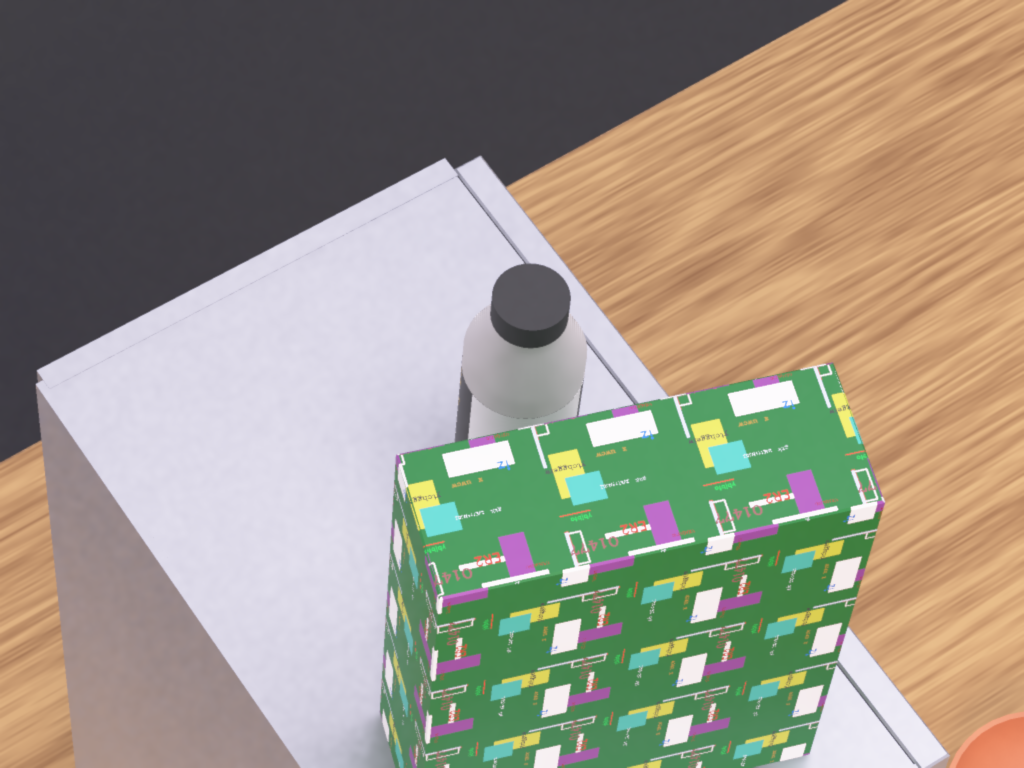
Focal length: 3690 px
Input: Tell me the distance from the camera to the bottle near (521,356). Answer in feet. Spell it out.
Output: Five feet.
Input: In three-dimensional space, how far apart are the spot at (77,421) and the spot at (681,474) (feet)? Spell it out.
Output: One foot.
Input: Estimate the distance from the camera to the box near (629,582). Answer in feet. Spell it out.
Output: Four feet.
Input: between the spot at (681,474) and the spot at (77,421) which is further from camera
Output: The spot at (77,421).
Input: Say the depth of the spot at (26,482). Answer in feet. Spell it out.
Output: Seven feet.
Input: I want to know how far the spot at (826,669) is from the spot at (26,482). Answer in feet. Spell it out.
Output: Three feet.
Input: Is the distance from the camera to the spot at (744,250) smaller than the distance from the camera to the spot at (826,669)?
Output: No.
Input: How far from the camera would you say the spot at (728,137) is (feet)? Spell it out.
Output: Seven feet.
